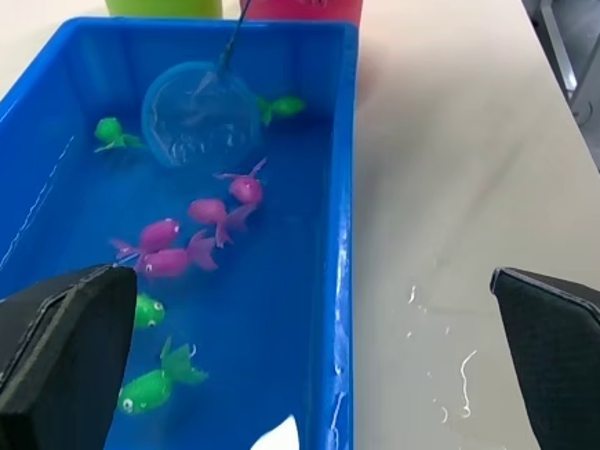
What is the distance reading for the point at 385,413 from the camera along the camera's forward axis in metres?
0.233

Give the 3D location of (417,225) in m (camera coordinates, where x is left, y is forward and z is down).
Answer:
(-0.069, 0.323, 0.001)

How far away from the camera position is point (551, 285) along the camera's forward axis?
8.5 centimetres

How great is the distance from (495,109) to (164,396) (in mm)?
325

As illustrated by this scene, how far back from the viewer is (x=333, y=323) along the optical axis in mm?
189

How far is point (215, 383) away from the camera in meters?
0.234

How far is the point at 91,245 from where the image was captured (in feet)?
0.982

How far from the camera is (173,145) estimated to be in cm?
34.3

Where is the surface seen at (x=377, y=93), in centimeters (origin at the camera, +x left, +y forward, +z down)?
(-6.0, 43.7, -10.4)

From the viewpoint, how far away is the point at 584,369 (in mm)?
73

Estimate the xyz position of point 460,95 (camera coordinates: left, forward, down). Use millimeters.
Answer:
(-126, 436, -102)

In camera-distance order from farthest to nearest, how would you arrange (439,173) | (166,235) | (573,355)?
(439,173) → (166,235) → (573,355)

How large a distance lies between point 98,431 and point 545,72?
1.563ft

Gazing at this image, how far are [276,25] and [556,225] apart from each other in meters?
0.210

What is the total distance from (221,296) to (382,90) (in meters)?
0.247

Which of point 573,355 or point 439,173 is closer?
point 573,355

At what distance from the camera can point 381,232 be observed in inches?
12.48

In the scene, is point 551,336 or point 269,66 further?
point 269,66

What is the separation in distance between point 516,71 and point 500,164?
13.9cm

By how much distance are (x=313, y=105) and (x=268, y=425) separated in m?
0.219

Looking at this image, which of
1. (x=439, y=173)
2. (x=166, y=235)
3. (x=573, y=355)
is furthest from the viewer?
(x=439, y=173)

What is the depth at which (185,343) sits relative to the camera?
0.815 ft

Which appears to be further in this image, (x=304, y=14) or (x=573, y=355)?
(x=304, y=14)
